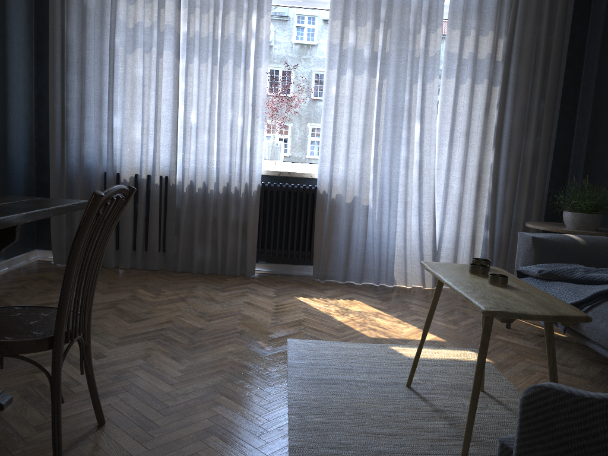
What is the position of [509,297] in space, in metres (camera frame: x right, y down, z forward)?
(0.63, 0.19, 1.62)

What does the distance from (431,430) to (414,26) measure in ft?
10.0

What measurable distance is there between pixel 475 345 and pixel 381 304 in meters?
0.84

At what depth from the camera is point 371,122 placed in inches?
157

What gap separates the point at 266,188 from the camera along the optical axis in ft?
13.5

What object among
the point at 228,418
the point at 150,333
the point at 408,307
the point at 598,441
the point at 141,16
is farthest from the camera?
the point at 141,16

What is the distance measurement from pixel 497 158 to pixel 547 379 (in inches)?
82.1

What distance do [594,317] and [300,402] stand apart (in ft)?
4.38

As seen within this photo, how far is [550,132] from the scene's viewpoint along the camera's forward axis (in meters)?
4.05

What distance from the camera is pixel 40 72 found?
13.3ft

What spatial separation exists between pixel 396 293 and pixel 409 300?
198 millimetres

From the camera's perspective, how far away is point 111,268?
4.10m

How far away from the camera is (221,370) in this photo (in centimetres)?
228

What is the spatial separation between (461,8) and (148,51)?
235 centimetres

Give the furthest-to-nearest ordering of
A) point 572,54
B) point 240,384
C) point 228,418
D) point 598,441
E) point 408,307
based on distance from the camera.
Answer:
1. point 572,54
2. point 408,307
3. point 240,384
4. point 228,418
5. point 598,441

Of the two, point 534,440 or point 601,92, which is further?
point 601,92

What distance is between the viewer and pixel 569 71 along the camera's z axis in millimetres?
4193

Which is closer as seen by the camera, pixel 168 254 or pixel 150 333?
pixel 150 333

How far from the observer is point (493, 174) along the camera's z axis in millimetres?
4073

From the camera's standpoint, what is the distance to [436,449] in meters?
1.75

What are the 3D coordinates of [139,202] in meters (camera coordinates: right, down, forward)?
(-1.26, -0.26, 4.04)

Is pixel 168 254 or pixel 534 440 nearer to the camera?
pixel 534 440

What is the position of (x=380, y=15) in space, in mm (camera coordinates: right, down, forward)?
(562, -1625, 3878)
